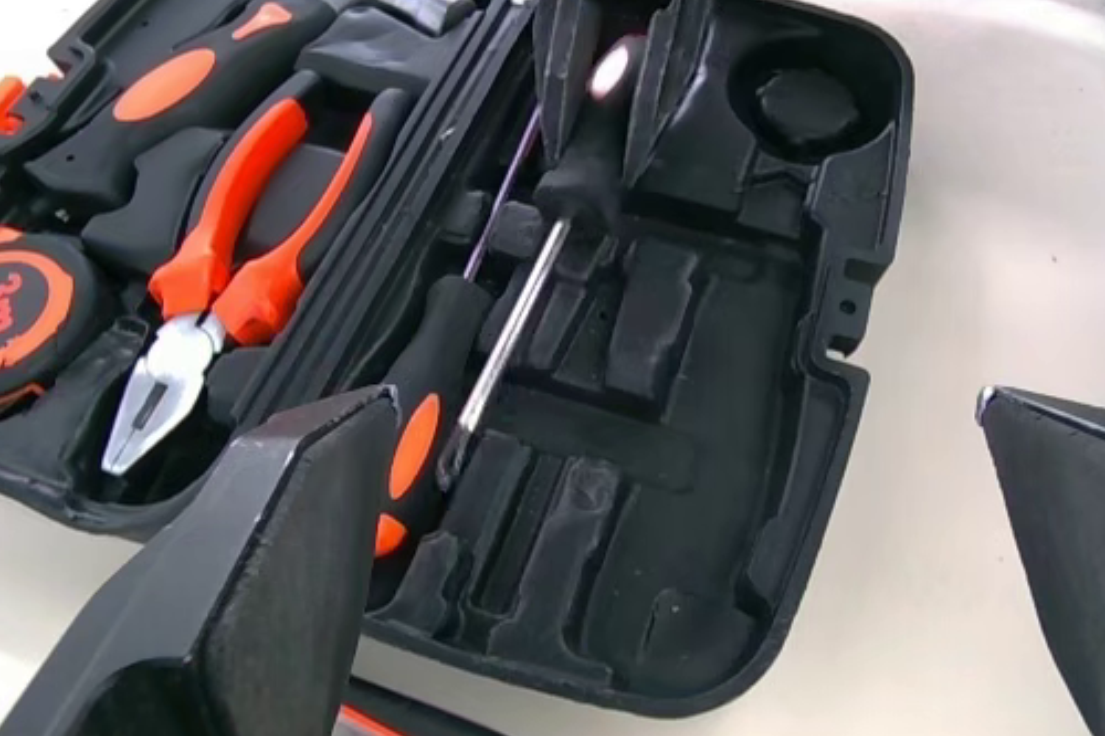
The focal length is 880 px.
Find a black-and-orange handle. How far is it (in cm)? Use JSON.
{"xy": [222, 71], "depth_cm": 29.1}
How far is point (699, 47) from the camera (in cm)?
25.5
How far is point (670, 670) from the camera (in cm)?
21.4
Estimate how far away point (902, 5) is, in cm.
35.2
